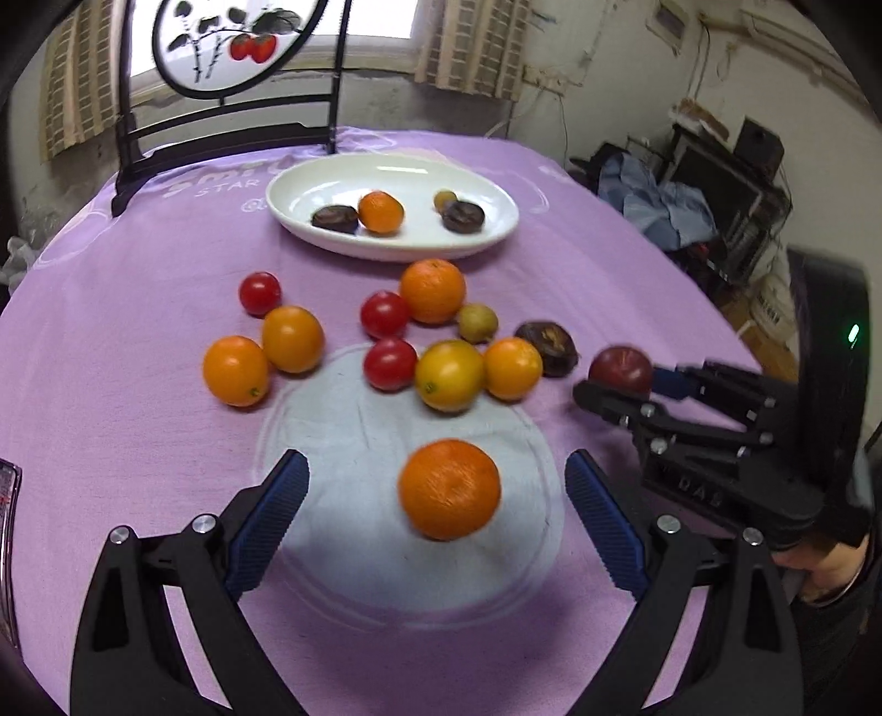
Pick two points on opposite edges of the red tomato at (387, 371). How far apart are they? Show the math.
Real size ≈ 2.9 cm
Endpoints: (384, 390), (395, 338)
Apparent size = √((395 - 384)² + (390 - 338)²) = 53 px
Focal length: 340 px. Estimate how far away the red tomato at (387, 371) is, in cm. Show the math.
Depth = focal length × real size / apparent size = 340 × 2.9 / 53 = 18.6 cm
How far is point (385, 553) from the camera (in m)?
0.13
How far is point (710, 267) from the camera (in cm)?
72.9
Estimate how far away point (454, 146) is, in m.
0.52
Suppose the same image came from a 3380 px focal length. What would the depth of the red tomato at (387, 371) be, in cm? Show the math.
Depth = focal length × real size / apparent size = 3380 × 2.9 / 53 = 184.9 cm
